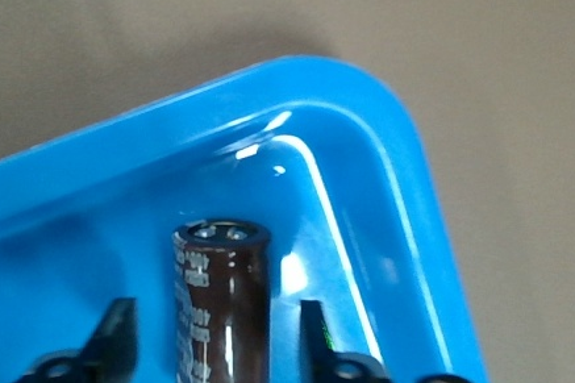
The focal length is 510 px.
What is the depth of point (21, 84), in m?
0.153
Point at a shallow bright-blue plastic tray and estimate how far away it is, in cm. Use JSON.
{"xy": [401, 174], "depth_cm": 14.0}
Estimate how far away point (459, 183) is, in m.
0.180
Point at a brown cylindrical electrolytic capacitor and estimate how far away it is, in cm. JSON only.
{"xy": [220, 338], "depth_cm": 14.0}
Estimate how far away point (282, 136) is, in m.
0.166
